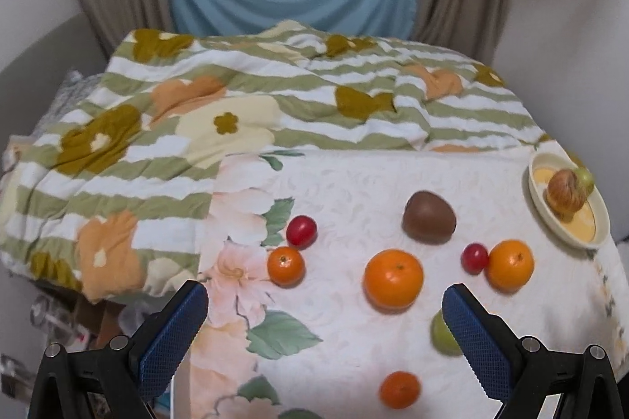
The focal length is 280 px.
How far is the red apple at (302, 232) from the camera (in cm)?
28.9
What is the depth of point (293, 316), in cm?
25.4
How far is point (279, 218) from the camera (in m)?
0.321
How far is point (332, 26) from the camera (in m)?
1.297
